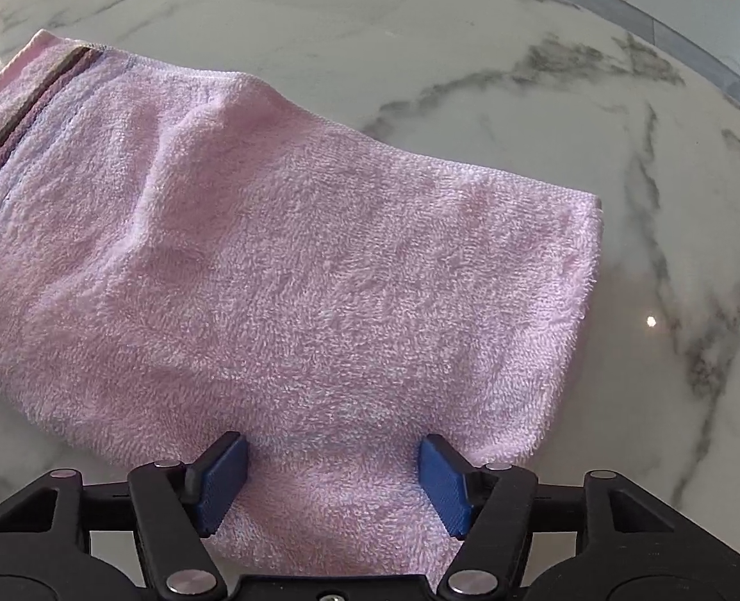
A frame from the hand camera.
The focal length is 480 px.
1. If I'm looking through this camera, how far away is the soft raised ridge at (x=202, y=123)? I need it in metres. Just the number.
0.17
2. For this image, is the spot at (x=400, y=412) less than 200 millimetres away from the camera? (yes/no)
yes
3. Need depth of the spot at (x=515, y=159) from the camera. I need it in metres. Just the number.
0.22
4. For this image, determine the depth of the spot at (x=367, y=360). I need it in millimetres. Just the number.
147
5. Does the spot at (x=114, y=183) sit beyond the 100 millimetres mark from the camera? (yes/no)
yes
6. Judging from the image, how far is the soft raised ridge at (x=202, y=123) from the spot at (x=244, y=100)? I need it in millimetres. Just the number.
18
